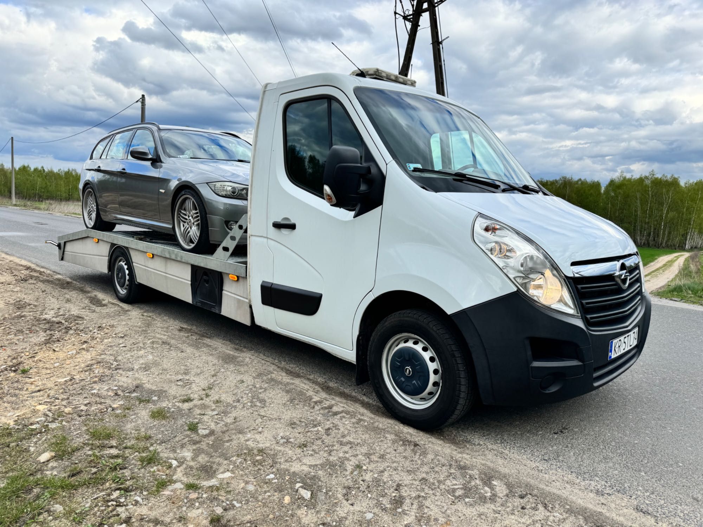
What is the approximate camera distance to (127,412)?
3.53 metres

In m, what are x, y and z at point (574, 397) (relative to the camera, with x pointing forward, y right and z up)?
(3.04, 1.28, -0.77)

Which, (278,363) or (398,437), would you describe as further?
(278,363)

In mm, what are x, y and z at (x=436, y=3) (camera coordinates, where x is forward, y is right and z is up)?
(13414, 2164, 6600)

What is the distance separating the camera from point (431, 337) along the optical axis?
3.12 metres

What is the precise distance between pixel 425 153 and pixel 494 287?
3.83ft

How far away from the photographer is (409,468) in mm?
2865

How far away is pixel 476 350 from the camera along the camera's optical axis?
296cm

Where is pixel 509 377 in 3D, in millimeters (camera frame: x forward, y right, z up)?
(2928, 878, -634)

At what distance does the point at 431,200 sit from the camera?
316cm

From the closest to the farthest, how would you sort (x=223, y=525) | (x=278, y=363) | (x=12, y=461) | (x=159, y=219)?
(x=223, y=525), (x=12, y=461), (x=278, y=363), (x=159, y=219)

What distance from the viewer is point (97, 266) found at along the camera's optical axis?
24.2 ft

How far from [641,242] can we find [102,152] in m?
48.7

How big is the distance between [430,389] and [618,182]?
2006 inches

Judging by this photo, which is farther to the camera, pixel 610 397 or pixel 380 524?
pixel 610 397

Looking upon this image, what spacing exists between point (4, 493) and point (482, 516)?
7.43ft

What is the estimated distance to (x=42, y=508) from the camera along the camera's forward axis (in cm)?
242

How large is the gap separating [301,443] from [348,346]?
2.64ft

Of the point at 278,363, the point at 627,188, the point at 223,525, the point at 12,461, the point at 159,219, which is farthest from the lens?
the point at 627,188

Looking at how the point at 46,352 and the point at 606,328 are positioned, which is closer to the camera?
the point at 606,328

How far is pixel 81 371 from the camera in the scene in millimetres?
4332

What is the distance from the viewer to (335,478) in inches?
108

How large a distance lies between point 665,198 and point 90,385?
5080cm
